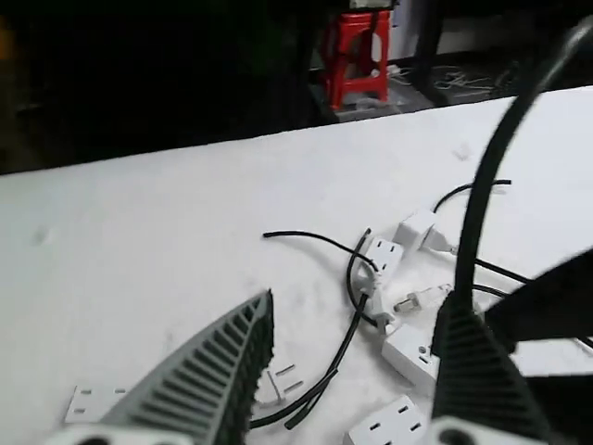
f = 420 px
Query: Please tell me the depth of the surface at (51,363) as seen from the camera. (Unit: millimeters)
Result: ~309 millimeters
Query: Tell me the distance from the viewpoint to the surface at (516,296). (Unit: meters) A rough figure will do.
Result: ~0.14 meters
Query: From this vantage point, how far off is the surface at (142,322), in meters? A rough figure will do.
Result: ~0.33 meters
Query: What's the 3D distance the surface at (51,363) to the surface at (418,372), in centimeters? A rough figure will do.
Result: ~26 centimeters
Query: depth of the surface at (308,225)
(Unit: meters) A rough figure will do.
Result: ~0.41 meters
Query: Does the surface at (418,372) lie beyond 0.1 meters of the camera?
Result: yep
